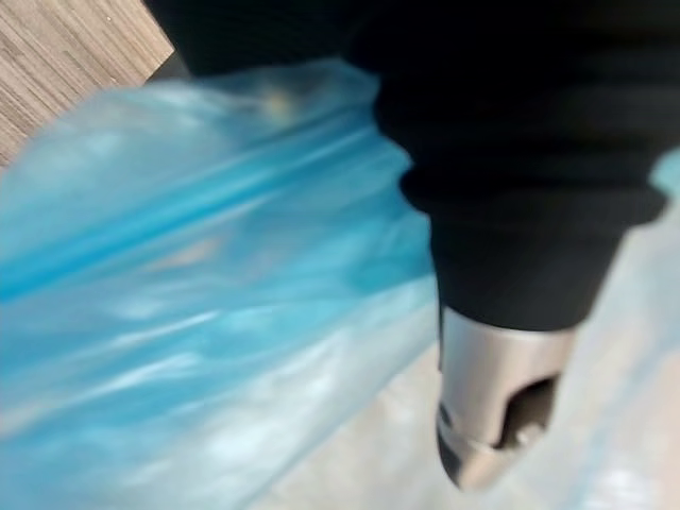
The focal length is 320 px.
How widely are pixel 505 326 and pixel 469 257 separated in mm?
38

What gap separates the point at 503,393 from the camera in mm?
160

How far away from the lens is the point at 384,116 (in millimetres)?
147

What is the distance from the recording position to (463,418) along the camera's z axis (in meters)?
0.178

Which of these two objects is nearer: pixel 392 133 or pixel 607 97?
pixel 607 97

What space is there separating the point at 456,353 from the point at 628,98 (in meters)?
0.123

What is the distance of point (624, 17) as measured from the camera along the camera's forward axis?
9.8cm

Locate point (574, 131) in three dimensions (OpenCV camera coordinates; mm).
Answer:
(80, -47, 114)

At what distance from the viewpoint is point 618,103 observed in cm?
11.0

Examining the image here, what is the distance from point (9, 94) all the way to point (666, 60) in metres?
1.142

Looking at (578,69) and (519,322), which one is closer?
(578,69)

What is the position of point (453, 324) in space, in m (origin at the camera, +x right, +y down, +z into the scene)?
(0.052, 0.030, 0.162)

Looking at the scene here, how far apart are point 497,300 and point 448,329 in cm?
3.1

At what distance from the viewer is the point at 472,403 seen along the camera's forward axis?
0.565ft

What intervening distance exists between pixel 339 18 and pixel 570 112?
3.69 inches

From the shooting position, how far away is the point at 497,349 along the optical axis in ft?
0.497

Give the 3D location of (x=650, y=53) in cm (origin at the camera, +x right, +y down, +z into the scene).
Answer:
(10.0, -7.0, 10.4)

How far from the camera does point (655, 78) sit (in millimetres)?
106

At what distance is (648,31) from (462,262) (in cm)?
9.7

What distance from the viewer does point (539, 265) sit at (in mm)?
135
